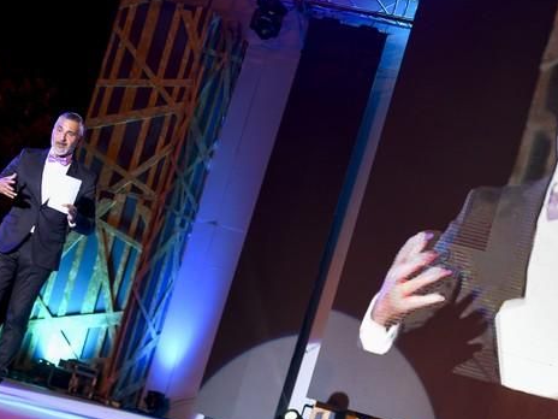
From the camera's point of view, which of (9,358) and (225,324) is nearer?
(9,358)

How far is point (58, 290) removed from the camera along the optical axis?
19.0 meters

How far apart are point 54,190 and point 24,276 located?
51cm

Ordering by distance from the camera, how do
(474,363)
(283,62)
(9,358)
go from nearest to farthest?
1. (9,358)
2. (474,363)
3. (283,62)

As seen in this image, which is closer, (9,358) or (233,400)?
(9,358)

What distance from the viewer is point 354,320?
17075mm

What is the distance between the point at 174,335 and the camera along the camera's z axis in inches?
753

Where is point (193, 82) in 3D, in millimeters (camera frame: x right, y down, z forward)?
(-787, -1162, 18850)

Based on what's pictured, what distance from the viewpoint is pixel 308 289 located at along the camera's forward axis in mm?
18227

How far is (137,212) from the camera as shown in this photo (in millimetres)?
18866

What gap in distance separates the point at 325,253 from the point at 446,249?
1.97 meters

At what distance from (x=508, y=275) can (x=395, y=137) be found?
1762mm

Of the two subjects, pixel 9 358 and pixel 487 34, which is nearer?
pixel 9 358

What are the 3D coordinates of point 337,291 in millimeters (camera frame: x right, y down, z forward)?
(489, 691, 17206)

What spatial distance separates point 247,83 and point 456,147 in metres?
3.10

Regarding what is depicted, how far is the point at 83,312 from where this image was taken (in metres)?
18.9

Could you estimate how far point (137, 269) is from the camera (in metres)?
18.5

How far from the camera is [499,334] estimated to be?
16.4 meters

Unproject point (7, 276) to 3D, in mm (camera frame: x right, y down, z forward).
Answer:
(-1517, 374, 11530)

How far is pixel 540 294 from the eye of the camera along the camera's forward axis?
53.7 ft

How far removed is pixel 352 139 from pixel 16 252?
7.44 meters

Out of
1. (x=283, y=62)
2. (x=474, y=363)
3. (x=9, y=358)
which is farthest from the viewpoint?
(x=283, y=62)

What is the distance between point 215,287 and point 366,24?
283 centimetres
